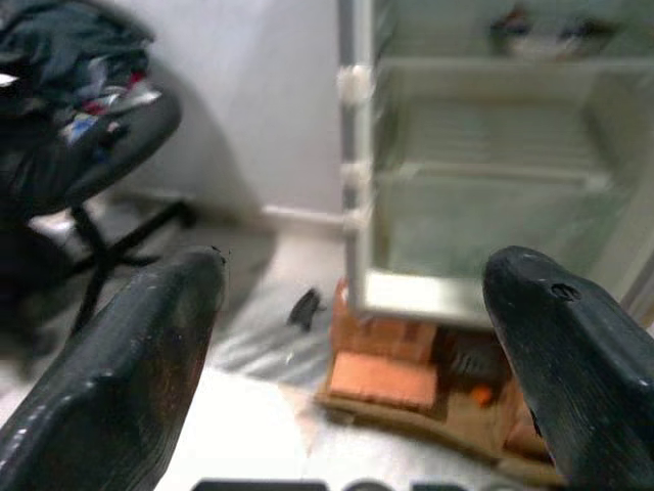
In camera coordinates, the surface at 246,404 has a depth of 88 cm.
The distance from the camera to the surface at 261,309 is 107 cm.
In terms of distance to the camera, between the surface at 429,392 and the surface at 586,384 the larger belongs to the surface at 429,392.
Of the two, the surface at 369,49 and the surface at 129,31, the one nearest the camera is the surface at 369,49.
